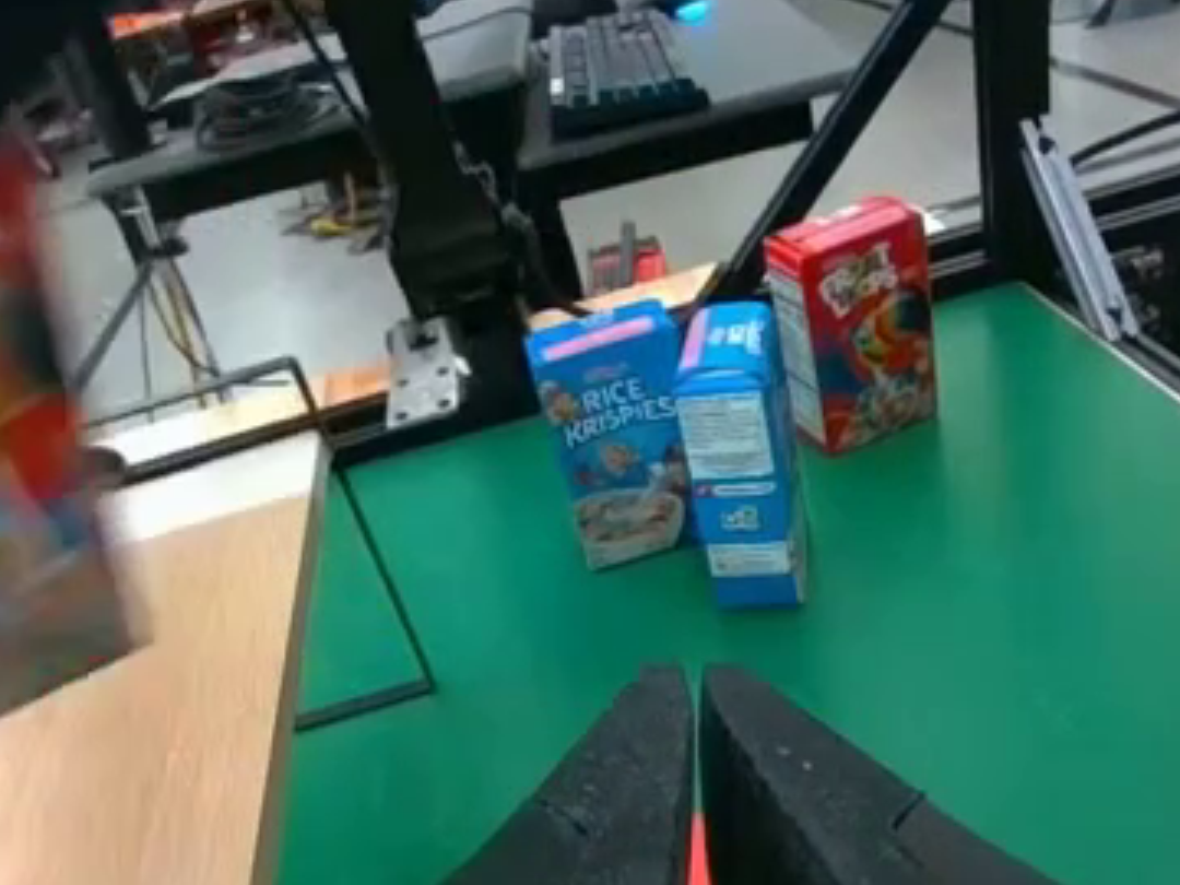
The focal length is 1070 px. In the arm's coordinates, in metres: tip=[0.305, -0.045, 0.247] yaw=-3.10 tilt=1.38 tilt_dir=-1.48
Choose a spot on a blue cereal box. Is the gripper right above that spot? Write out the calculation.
Blue cereal box: at (729, 381)
Going straight down, the gripper lands: below the picture
Offset right in the picture: about 0.017 m
Offset up in the picture: about 0.324 m
Picture right, in the arm's axes = (cos(yaw), sin(yaw)) = (cos(-3.10), sin(-3.10)) = (-0.999, -0.042)
Picture up, in the arm's axes = (-sin(yaw), cos(yaw)) = (0.042, -0.999)
Move = offset right * picture right + offset up * picture up = 0.017 * (-0.999, -0.042) + 0.324 * (0.042, -0.999) = (-0.003, -0.324) m
Goal = tip + move = (0.305, -0.045) + (-0.003, -0.324) = (0.302, -0.369) m
Distance to move = sqrt((-0.003)^2 + (-0.324)^2) = 0.324 m
Lined up (within 0.02 m)? 0.324 >= 0.02, so no
